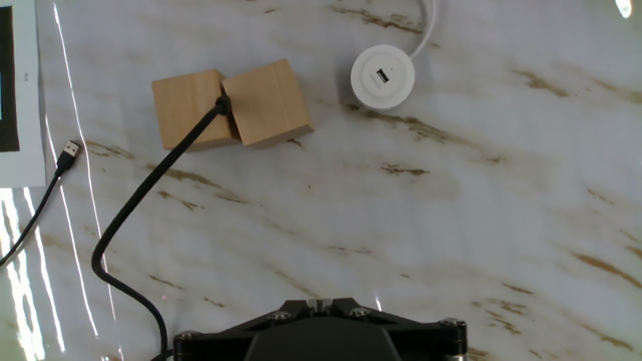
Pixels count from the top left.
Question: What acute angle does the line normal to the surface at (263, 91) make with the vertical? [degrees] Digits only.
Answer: 1

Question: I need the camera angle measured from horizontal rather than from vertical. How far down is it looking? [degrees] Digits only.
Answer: 85

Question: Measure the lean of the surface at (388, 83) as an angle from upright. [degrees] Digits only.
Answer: 89

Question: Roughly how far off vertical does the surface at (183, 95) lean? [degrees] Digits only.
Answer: 89

